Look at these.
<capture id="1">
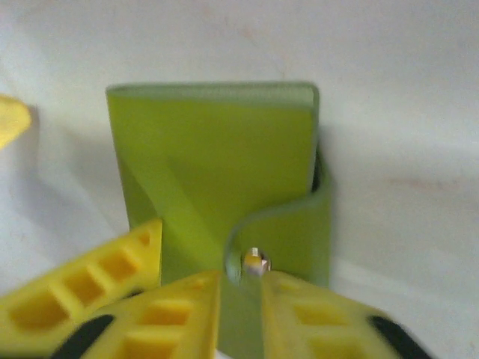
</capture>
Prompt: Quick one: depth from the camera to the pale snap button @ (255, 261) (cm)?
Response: 9.8 cm

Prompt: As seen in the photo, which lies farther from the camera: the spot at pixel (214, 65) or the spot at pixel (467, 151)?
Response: the spot at pixel (214, 65)

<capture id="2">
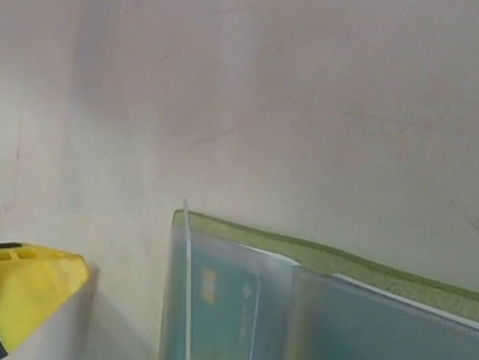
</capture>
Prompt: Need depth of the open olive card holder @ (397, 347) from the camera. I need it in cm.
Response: 12.3 cm

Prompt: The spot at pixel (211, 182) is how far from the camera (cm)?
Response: 19.2 cm

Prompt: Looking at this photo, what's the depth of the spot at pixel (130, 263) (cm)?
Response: 24.1 cm

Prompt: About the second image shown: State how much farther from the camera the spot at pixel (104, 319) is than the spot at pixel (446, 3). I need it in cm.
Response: 13.6 cm

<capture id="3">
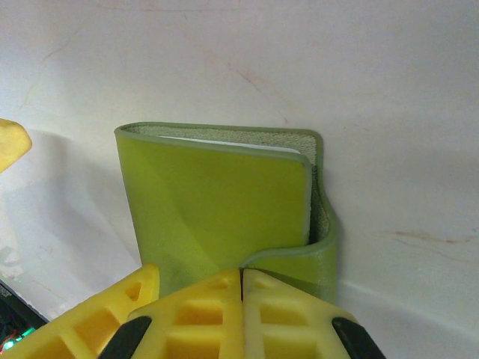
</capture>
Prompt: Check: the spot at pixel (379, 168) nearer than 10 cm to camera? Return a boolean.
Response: true

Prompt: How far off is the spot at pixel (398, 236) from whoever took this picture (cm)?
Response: 8.2 cm

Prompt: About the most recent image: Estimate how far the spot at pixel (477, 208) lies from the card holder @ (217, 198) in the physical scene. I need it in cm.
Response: 6.8 cm

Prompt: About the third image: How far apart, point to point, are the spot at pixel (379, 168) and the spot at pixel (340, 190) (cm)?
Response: 1.3 cm

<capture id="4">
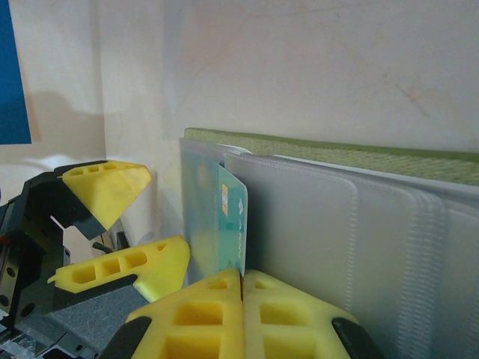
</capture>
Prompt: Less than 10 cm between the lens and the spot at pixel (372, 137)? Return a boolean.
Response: true

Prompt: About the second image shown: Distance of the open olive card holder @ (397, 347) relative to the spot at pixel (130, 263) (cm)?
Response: 14.7 cm

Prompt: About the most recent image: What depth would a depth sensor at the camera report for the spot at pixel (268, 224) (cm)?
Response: 10.3 cm

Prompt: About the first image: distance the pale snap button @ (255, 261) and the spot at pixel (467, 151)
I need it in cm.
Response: 6.8 cm

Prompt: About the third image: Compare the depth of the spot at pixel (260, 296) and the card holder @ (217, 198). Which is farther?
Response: the card holder @ (217, 198)

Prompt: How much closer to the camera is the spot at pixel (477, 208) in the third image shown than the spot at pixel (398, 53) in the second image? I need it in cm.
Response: 6.4 cm

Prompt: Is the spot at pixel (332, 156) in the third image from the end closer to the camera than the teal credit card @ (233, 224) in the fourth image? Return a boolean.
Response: false

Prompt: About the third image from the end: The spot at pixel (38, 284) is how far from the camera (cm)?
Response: 25.1 cm

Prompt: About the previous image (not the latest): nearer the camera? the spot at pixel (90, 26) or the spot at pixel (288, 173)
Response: the spot at pixel (288, 173)

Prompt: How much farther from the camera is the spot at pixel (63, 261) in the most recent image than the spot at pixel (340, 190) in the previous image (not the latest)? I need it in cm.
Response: 11.6 cm

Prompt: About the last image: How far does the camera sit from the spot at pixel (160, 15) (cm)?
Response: 19.7 cm

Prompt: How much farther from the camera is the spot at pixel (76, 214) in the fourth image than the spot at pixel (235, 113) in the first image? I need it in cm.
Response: 14.3 cm

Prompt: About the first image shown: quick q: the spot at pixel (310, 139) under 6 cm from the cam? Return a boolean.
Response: false

